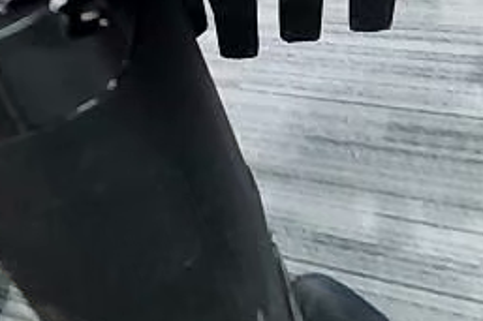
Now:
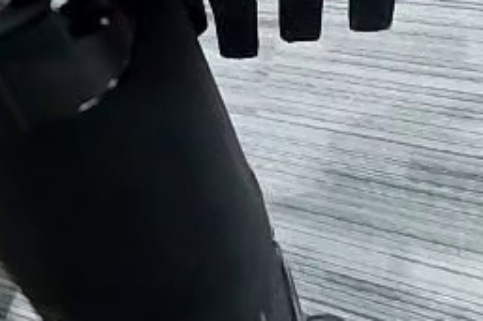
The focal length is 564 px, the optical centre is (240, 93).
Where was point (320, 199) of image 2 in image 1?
[303, 165]
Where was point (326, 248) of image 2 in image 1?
[310, 211]
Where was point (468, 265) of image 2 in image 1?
[446, 218]
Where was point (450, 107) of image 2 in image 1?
[424, 69]
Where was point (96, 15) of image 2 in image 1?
on the gripper
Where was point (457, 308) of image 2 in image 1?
[437, 259]
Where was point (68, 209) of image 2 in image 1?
on the gripper
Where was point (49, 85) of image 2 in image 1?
on the gripper
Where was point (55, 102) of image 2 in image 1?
on the gripper
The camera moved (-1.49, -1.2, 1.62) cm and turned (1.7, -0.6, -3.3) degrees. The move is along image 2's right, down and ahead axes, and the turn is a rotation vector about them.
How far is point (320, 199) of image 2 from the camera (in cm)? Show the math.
Match in image 1: (303, 165)
Lens distortion: small
With the camera's turn undone = (303, 165) rotated by (-1.7, 0.6, 3.3) degrees = (305, 186)
Shift in x = 305 - 320 = -15 px
Pixels from centre = 305 - 240 = 65 px
Depth = (focal length * move right - pixels from centre * move ahead) / shift = (564 * (-1.49) - 65 * 1.62) / (-15) = (-840.36 - 105.3) / (-15) = -945.66 / (-15) = 63.0 cm
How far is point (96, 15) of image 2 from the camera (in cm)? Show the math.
Match in image 1: it moves with the camera, so can't triangulate
Estimated depth ~ 6.6 cm
